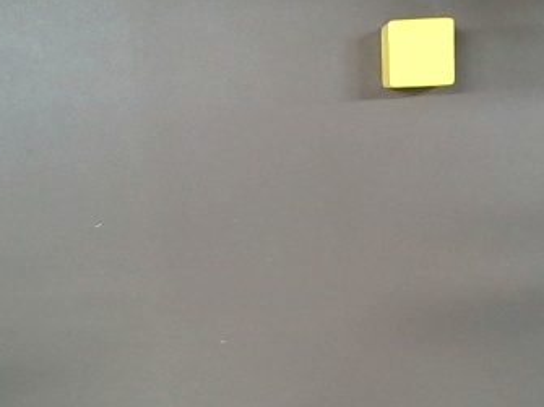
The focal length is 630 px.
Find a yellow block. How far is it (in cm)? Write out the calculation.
Position in the image: (418, 44)
Edge pixels: (382, 53), (453, 53)
Span in pixels = 453 - 382 = 71 px
Physical span: about 5.3 cm
Depth = focal length * physical span / span in pixels = 630 * 5.3 / 71 = 47.0 cm
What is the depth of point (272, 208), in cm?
55.0
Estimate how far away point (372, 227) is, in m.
0.551
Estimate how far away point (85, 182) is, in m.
0.550
